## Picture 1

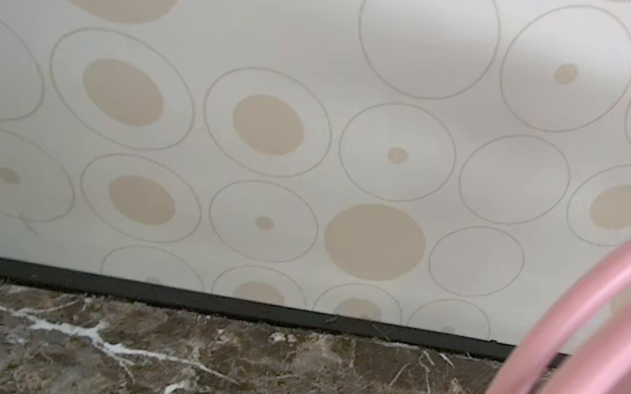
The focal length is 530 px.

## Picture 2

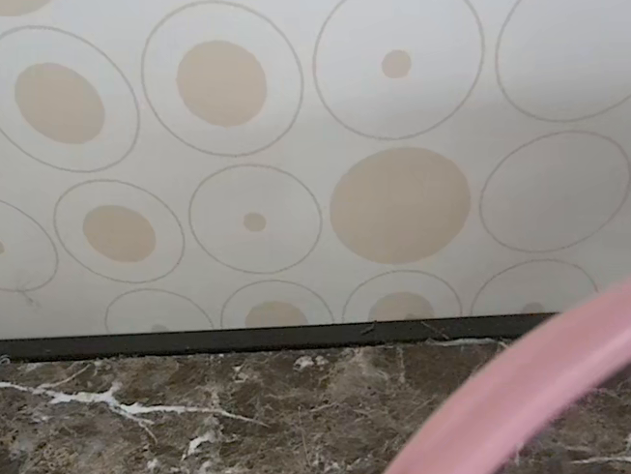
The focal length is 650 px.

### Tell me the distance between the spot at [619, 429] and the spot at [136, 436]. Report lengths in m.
0.368 meters

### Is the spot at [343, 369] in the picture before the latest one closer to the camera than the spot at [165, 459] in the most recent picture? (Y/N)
N

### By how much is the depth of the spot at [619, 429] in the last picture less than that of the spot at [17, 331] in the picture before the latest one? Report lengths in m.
0.110 meters

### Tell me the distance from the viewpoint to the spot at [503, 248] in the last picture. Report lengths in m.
0.528 meters

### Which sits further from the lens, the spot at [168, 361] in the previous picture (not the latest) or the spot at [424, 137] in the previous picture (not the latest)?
the spot at [168, 361] in the previous picture (not the latest)

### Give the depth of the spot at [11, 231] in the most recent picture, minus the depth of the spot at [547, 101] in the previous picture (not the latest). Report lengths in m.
0.111 meters

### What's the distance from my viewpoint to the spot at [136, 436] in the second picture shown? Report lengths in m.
0.505 meters

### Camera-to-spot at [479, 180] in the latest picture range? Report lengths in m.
0.485 meters

